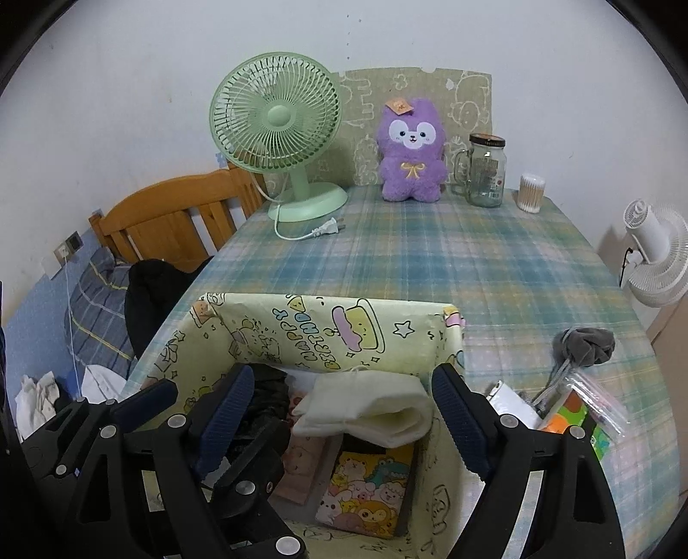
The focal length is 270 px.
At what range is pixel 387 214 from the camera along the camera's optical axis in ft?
1.510

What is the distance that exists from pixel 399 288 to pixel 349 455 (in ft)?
0.680

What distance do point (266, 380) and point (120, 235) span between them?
44.07 inches

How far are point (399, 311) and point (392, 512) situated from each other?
0.130 m

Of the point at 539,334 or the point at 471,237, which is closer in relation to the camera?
the point at 539,334

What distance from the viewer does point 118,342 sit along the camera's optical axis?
1.989ft

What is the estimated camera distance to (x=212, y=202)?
0.650 meters

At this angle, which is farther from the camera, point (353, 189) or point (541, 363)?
point (353, 189)

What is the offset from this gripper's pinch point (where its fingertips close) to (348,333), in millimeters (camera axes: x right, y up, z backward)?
(3, 11, -51)

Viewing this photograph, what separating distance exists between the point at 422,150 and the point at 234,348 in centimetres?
44.9

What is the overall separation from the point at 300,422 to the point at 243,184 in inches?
24.15

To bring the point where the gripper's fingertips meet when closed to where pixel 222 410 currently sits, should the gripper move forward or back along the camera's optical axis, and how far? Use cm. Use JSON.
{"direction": "back", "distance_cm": 5.3}

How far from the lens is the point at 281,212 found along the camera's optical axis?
504 mm

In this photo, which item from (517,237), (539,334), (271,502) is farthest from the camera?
(517,237)

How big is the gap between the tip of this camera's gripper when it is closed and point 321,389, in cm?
5.2

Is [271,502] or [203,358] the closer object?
[271,502]

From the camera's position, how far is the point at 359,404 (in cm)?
15.0

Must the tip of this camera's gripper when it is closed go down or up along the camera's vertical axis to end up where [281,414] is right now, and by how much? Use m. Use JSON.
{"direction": "down", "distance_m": 0.049}

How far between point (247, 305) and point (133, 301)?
702mm

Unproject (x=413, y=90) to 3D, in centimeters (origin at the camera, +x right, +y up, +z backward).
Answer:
(14.8, 42.6, -41.3)

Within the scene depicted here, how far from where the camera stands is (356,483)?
13.9 centimetres

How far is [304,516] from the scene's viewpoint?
0.463 feet

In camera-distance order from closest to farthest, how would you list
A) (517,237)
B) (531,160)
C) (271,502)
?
(271,502) < (517,237) < (531,160)

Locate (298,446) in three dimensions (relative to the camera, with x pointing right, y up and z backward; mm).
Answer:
(-33, -115, -177)

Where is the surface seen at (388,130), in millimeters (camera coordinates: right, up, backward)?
(91, 320, -435)

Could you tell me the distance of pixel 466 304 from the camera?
0.914 ft

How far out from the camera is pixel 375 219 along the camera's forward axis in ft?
1.484
